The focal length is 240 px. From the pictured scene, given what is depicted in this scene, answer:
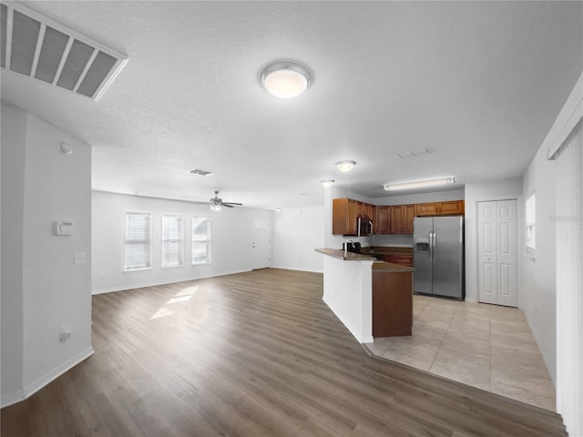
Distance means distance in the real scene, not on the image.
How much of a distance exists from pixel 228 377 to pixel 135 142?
112 inches

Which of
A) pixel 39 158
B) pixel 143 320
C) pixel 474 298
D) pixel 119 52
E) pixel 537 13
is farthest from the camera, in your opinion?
pixel 474 298

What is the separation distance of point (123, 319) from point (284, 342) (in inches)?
118

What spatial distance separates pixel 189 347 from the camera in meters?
3.18

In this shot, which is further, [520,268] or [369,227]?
[369,227]

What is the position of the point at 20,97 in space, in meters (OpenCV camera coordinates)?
(-2.21, -0.98, 1.98)

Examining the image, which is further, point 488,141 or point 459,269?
point 459,269

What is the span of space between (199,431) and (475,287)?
5.76m

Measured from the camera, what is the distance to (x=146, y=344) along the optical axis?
327 cm

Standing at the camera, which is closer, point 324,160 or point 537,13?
point 537,13

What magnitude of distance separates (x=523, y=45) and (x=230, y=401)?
326cm

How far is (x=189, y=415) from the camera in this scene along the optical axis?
6.49ft

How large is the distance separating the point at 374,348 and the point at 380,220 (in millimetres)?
4411

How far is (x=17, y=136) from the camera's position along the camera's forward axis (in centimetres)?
219

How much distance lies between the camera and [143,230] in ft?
23.1

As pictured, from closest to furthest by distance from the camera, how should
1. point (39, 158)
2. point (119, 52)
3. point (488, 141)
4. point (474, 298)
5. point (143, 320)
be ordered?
point (119, 52)
point (39, 158)
point (488, 141)
point (143, 320)
point (474, 298)

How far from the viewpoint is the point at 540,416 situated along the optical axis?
77.0 inches

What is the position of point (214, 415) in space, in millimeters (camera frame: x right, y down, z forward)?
(-626, 1604, 1979)

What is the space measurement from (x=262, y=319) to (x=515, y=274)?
499 centimetres

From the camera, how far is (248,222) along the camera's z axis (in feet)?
32.5

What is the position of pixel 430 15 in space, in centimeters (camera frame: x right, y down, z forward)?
(67, -98, 117)

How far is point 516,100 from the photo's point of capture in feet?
6.41

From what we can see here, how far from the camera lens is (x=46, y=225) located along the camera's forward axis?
2.43m
